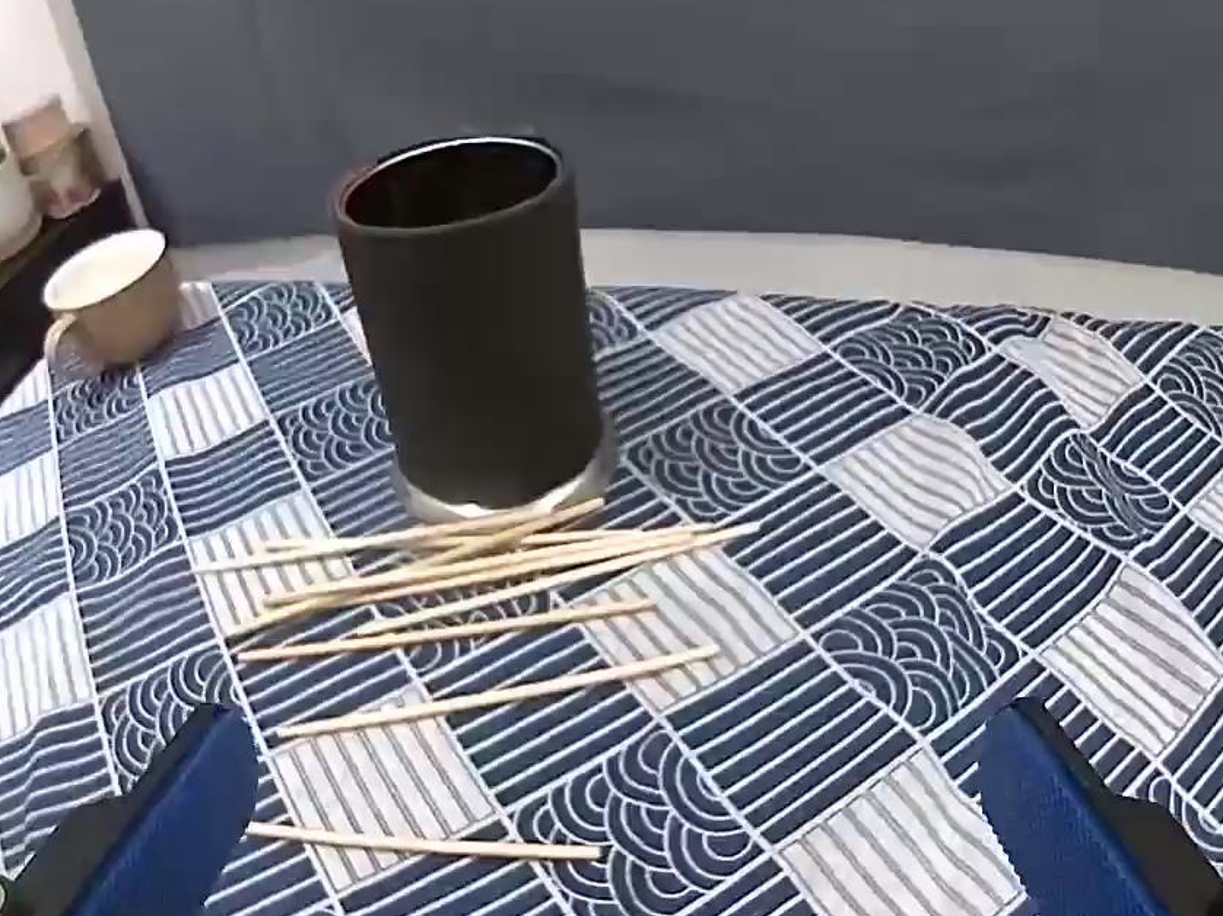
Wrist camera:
Moving the black cup toward the beige mug: is that a move to the left or to the right in this view?
Answer:
left
Which way does the black cup need to move relative to the camera to reach the beige mug, farther or closer?
Answer:
farther
From this view, does the black cup appear narrower than 210 mm? Write 1 for yes and 0 for no.
Answer:
1
